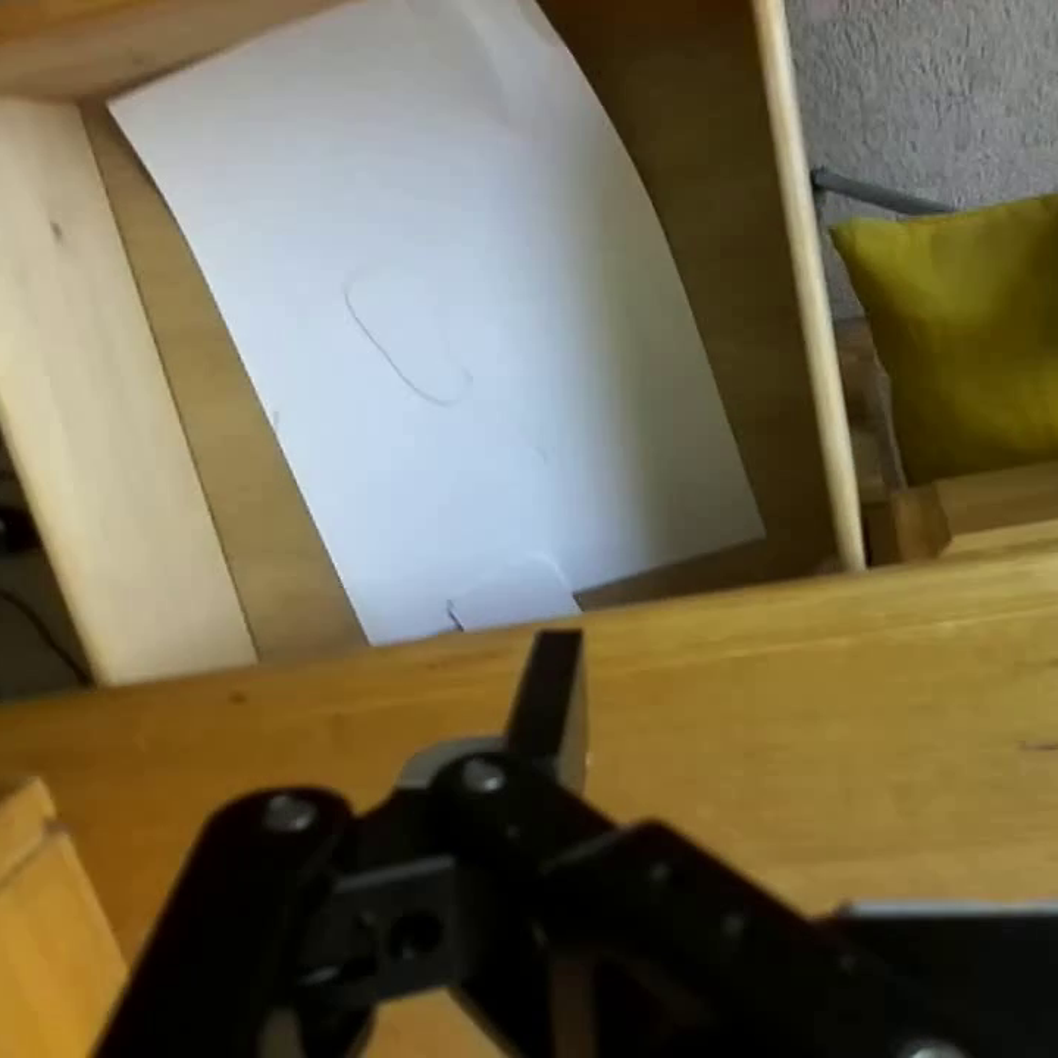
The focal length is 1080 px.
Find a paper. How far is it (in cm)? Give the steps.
Position in the image: (388, 163)
Opposite edges: (263, 403), (654, 213)
Apparent size = √((654 − 263)² + (403 − 213)²) = 435 px
True size ≈ 21.3 cm
Distance = focal length × true size ÷ apparent size = 1080 × 21.3 ÷ 435 = 52.9 cm
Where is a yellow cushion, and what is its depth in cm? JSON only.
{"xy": [976, 281], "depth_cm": 56.9}
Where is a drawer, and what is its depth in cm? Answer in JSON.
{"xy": [193, 570], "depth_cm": 52.8}
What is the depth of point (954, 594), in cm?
35.0
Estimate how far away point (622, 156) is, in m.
0.46
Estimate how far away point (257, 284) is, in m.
0.51
